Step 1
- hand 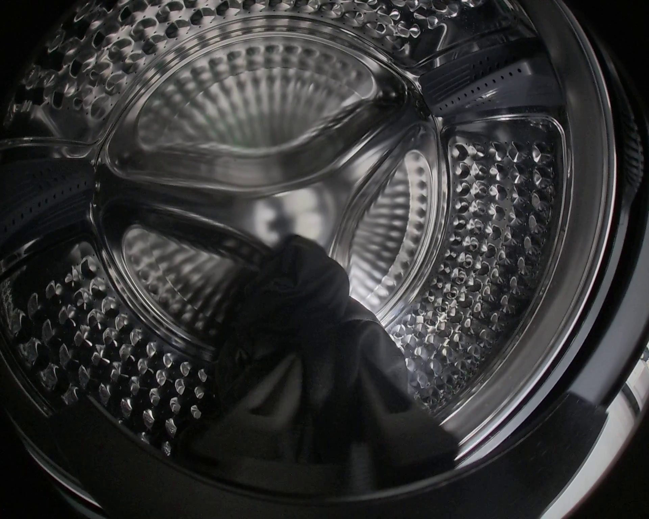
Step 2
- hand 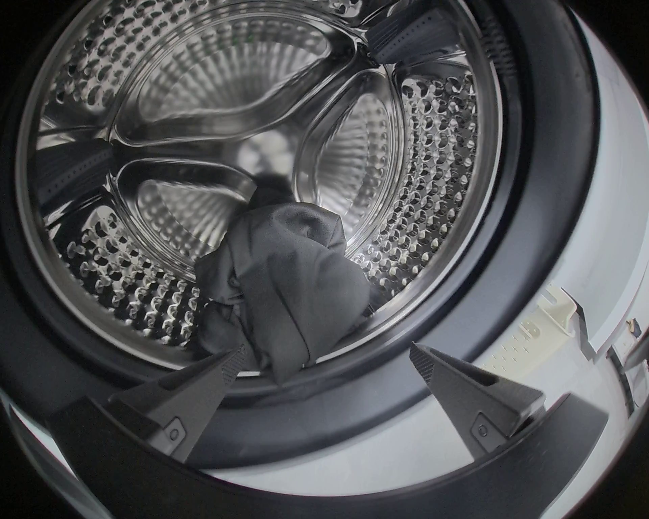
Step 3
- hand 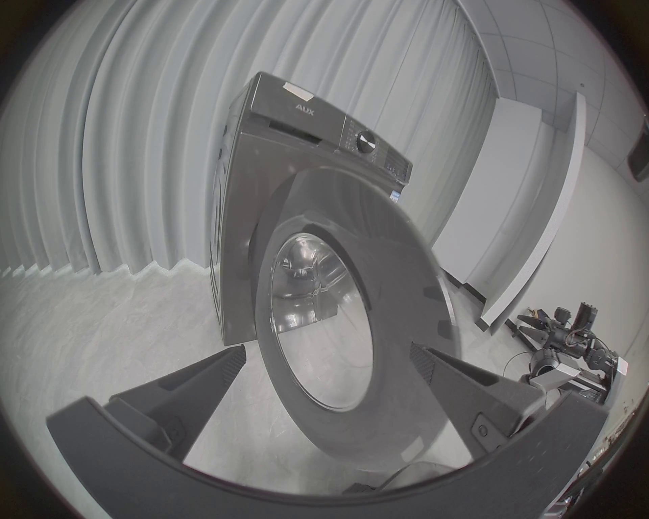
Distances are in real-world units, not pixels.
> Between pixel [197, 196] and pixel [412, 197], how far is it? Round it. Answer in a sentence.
It's about 167 cm.
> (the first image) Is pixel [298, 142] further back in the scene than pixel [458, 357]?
no
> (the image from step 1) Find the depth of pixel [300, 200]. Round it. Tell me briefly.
Roughly 16 cm.
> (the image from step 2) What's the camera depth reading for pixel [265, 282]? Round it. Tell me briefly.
About 14 cm.
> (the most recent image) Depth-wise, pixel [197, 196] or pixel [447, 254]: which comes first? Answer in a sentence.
I'd say pixel [197, 196].
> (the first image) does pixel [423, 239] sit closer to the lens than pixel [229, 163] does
no
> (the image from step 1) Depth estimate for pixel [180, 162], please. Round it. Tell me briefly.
13 cm or so.
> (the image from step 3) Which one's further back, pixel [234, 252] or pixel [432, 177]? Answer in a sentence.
Pixel [432, 177] sits farther back.
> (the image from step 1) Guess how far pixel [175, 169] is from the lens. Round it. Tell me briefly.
13 cm.
